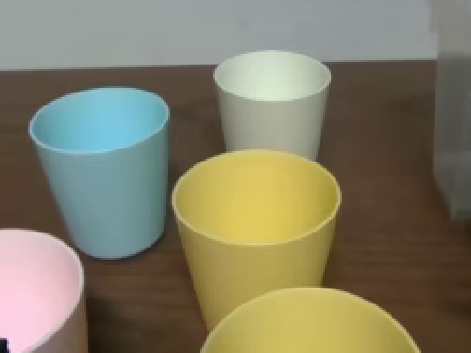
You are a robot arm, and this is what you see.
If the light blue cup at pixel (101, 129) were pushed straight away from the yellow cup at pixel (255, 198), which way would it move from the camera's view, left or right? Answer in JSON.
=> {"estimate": "left"}
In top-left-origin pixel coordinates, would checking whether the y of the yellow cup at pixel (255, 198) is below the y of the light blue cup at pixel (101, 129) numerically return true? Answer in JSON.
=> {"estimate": "no"}
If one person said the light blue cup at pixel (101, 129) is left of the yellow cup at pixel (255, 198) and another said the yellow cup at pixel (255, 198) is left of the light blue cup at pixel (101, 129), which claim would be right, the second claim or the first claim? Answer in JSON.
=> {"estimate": "the first claim"}
